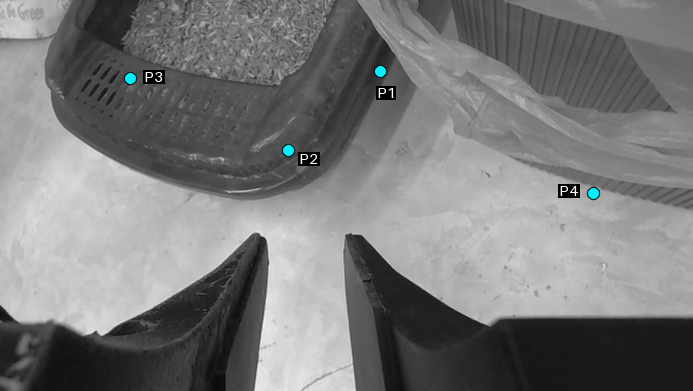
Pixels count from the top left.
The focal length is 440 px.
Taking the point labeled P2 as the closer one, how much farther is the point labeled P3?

Roughly 5.3 centimetres

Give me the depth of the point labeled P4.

Roughly 27.2 centimetres

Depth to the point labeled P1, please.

Roughly 30.3 centimetres

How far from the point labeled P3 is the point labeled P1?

Roughly 17.8 centimetres

